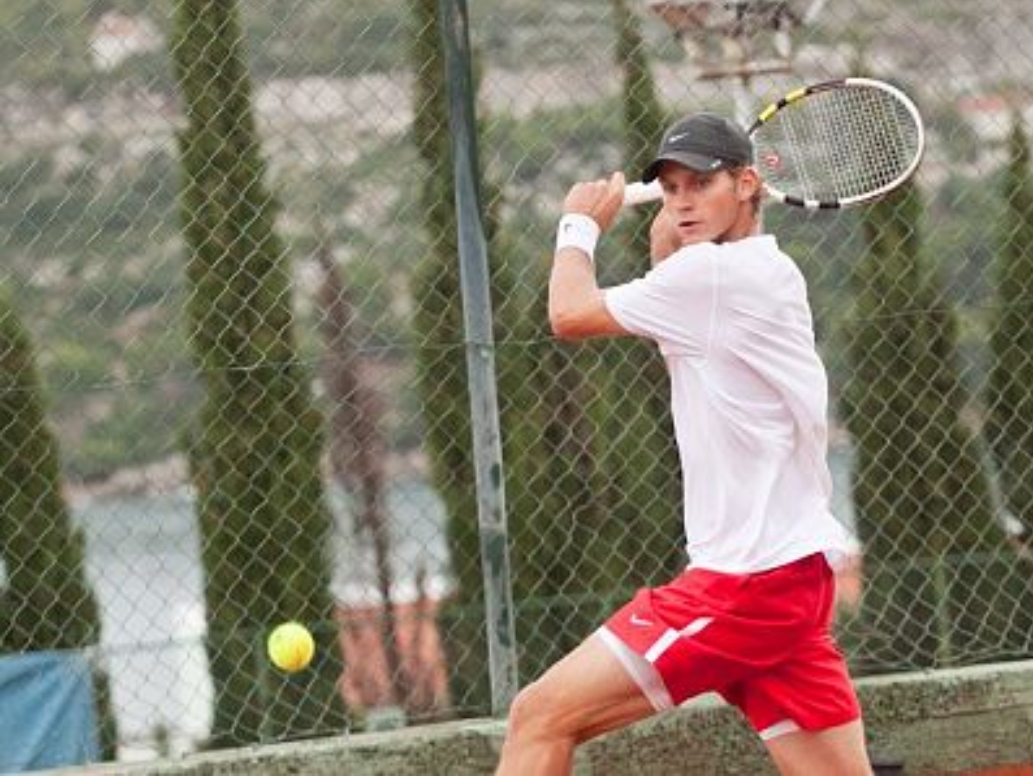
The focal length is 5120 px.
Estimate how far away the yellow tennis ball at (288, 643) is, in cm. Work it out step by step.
Endpoints: (290, 621), (290, 672)
Real span ≈ 13.1 cm
Apparent span = 672 - 621 = 51 px
Depth = focal length × real span / apparent span = 5120 × 13.1 / 51 = 1315.1 cm
